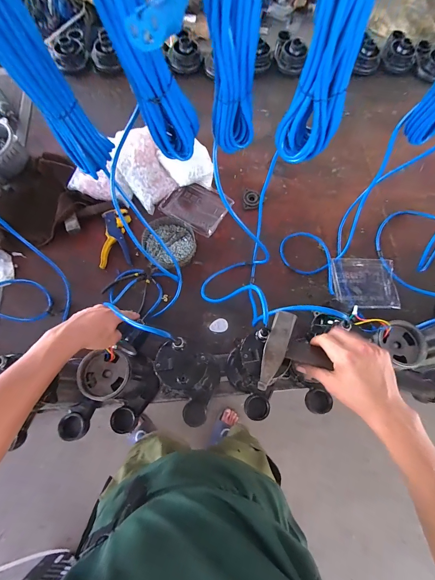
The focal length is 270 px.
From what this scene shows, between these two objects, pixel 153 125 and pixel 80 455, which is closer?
pixel 153 125

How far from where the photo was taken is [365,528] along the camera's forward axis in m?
1.015

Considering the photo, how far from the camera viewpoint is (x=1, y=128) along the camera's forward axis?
0.824 m

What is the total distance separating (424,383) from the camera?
2.031 ft

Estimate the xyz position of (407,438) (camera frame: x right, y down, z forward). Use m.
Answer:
(0.227, 0.178, 0.312)

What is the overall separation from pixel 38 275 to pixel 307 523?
4.815 ft

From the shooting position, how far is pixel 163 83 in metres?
0.342

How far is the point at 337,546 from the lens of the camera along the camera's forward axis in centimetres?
106.6

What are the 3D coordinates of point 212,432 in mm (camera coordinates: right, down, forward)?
(-21, 698, 1302)

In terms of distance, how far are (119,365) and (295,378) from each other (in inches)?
15.20

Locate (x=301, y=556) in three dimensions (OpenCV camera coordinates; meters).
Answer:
(0.118, 0.373, 0.361)

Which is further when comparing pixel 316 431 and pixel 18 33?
pixel 316 431

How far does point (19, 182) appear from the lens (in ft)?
2.729

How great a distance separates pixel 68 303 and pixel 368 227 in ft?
2.795

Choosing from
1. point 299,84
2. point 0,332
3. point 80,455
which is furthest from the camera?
point 80,455

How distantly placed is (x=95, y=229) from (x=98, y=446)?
1.299 meters

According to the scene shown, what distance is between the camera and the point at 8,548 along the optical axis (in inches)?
48.02

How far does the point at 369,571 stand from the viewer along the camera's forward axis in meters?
0.963

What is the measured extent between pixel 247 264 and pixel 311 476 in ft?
3.622

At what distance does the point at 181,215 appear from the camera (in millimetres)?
826

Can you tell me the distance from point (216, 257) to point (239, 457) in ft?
1.618

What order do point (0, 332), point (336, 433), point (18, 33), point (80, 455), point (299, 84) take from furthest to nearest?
point (80, 455), point (336, 433), point (0, 332), point (299, 84), point (18, 33)

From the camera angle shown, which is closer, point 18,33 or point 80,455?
point 18,33
